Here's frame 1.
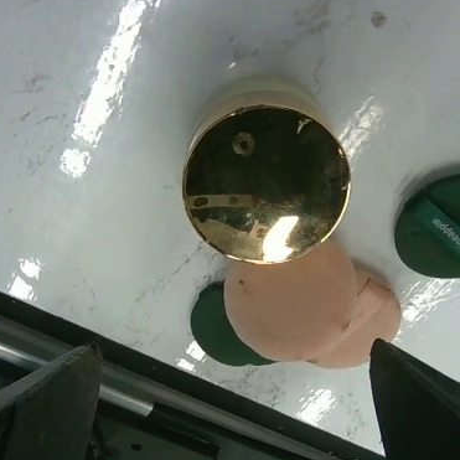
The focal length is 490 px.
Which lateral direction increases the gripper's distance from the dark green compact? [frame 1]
Left.
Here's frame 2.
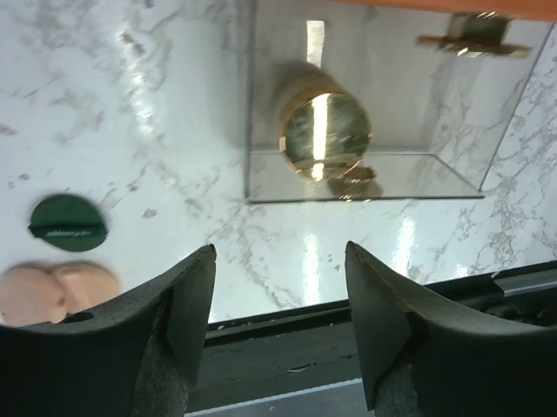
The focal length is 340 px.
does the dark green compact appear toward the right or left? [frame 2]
Left.
